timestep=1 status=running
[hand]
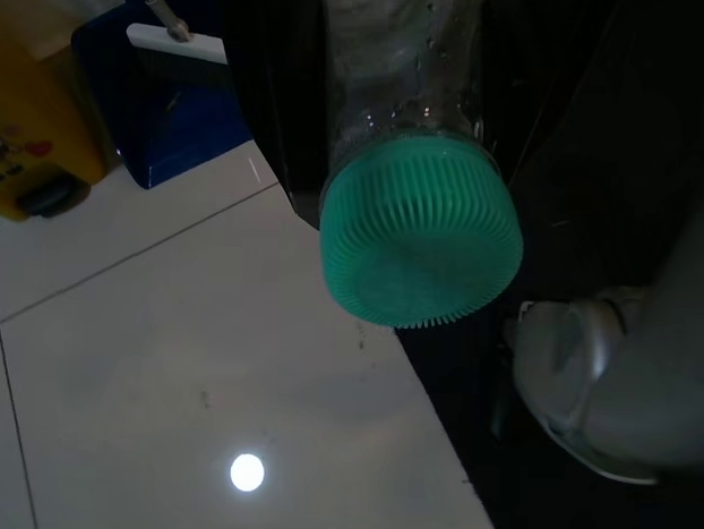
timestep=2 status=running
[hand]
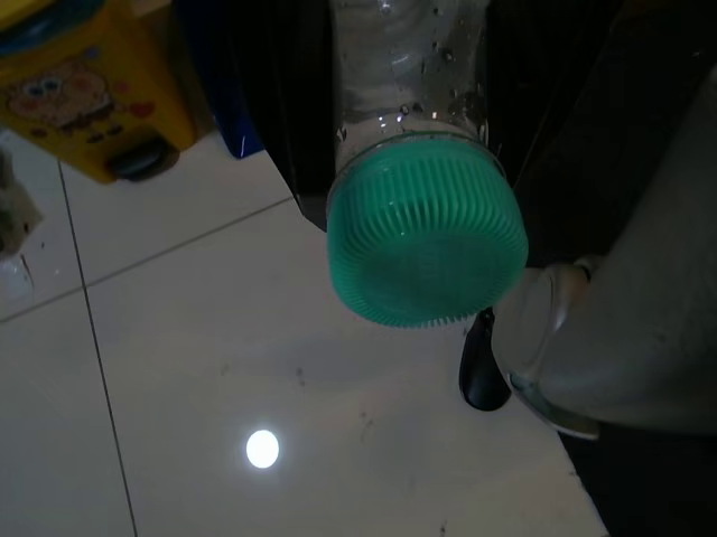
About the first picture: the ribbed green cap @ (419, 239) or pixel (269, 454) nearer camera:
the ribbed green cap @ (419, 239)
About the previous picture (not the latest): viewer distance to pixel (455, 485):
546 mm
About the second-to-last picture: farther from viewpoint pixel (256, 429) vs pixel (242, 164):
pixel (242, 164)
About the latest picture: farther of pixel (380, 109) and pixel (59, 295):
pixel (59, 295)
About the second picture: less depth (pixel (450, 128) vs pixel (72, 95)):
pixel (450, 128)
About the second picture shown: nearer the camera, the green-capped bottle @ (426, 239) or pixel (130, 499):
the green-capped bottle @ (426, 239)
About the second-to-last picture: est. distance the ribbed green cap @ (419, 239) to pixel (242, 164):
710 mm
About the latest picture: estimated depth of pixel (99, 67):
507 mm
